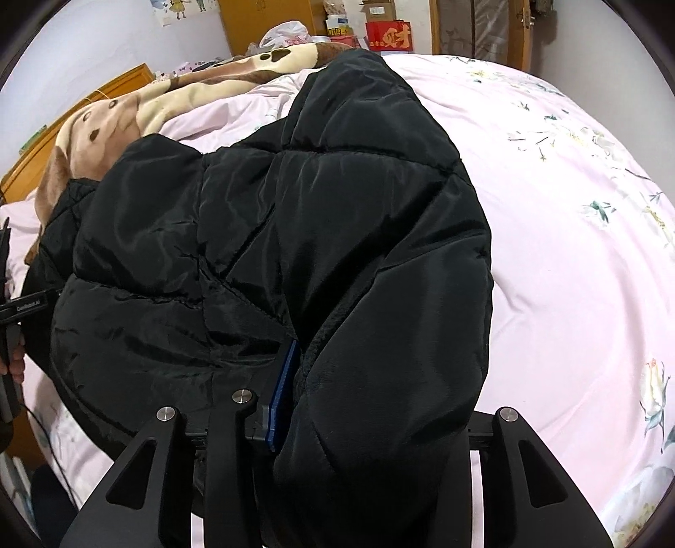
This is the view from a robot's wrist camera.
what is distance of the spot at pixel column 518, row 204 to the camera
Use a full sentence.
From the lens, the spot at pixel column 518, row 204 is about 21.0 cm away.
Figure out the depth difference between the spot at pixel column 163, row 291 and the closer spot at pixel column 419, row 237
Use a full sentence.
How much farther the spot at pixel column 163, row 291 is than the spot at pixel column 419, row 237 from the camera: 2.7 cm.
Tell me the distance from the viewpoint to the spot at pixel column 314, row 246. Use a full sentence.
The distance between the lens and the spot at pixel column 314, row 246 is 8.7 cm.
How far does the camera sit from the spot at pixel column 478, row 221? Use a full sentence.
The range from the camera to the spot at pixel column 478, row 221 is 7.0 cm.
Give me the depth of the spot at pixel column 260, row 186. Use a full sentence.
In camera coordinates, the spot at pixel column 260, row 186 has a depth of 11.1 cm.
